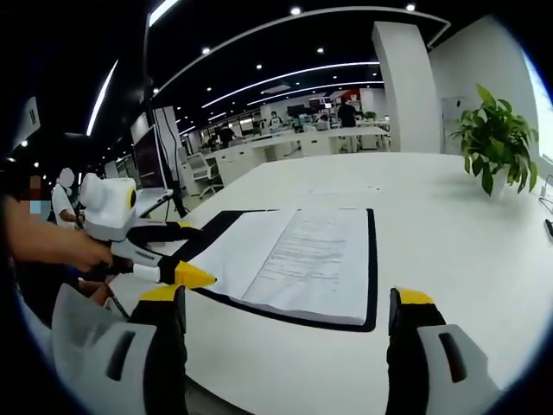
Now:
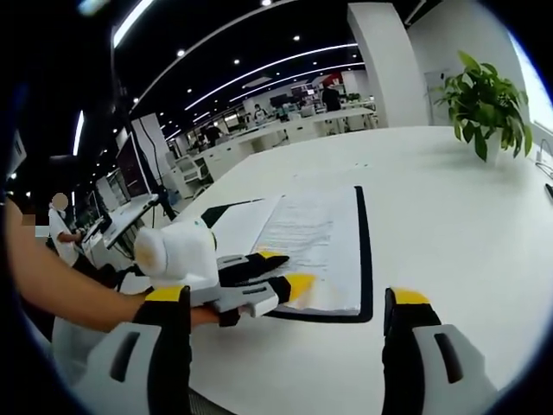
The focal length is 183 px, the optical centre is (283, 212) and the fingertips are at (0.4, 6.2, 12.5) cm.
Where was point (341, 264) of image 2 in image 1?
[351, 279]
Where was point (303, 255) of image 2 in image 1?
[316, 268]
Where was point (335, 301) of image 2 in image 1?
[343, 309]
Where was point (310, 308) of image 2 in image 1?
[321, 315]
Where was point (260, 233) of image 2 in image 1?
[276, 243]
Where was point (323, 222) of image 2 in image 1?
[336, 240]
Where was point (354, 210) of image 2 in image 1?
[365, 231]
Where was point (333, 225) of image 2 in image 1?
[346, 244]
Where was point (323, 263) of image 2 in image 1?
[334, 276]
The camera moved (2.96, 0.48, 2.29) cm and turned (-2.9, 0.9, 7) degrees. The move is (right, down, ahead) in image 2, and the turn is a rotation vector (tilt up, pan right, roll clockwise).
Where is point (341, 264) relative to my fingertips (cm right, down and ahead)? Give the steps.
In image 1: (351, 279)
Lens distortion: too large to triangulate
Estimated depth: about 22.8 cm
Right of the camera: about 7.7 cm
Down from the camera: about 7.0 cm
From the fingertips = (right, down, depth) - fingertips = (7.7, 7.0, 22.8) - (0.4, 6.2, 12.5) = (7.3, 0.8, 10.3) cm
Between the fingers? no
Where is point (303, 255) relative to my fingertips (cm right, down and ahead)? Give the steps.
In image 1: (316, 268)
Lens distortion: too large to triangulate
Estimated depth: about 26.6 cm
Right of the camera: about 3.0 cm
Down from the camera: about 6.4 cm
From the fingertips = (right, down, depth) - fingertips = (3.0, 6.4, 26.6) - (0.4, 6.2, 12.5) = (2.6, 0.2, 14.1) cm
Between the fingers? no
